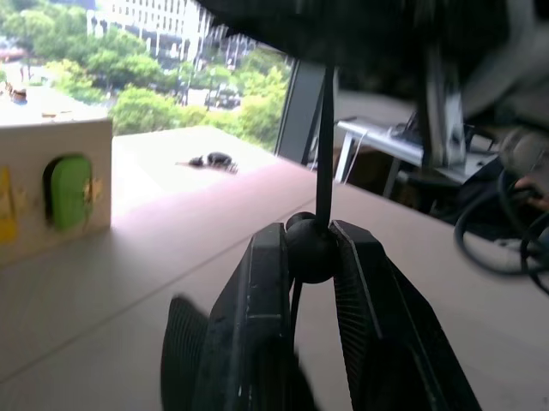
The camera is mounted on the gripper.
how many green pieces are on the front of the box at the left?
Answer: there's one green piece.
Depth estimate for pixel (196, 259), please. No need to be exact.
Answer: about 36 cm
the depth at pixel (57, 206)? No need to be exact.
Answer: about 30 cm
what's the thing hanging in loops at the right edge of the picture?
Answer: a dark cable
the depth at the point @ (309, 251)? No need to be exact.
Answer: about 9 cm
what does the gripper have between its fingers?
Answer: a small black ball on a cord
